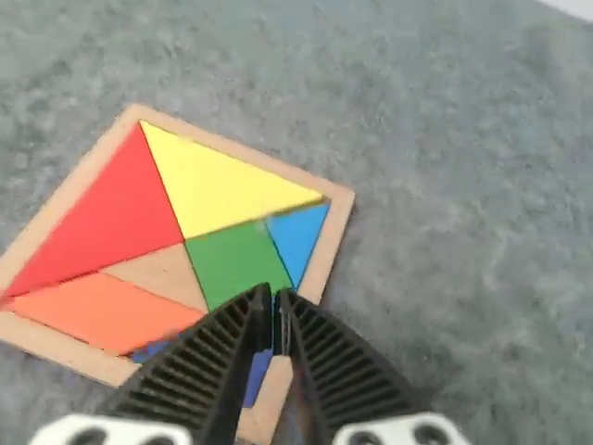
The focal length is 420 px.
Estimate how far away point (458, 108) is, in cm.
25.2
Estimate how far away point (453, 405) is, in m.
0.172
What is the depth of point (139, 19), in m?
0.252
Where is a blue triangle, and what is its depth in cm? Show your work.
Pixel: (295, 231)
Edge pixels: (267, 229), (313, 247)
Size in the image = sqrt((313 - 267)^2 + (247 - 229)^2) = 49 px
Physical size ≈ 2.3 cm
Depth = focal length * physical size / size in the image = 420 * 2.3 / 49 = 19.7 cm
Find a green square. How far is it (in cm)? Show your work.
Pixel: (235, 259)
Edge pixels: (197, 275), (277, 253)
Size in the image = sqrt((277 - 197)^2 + (275 - 253)^2) = 83 px
Physical size ≈ 3.6 cm
Depth = focal length * physical size / size in the image = 420 * 3.6 / 83 = 18.2 cm
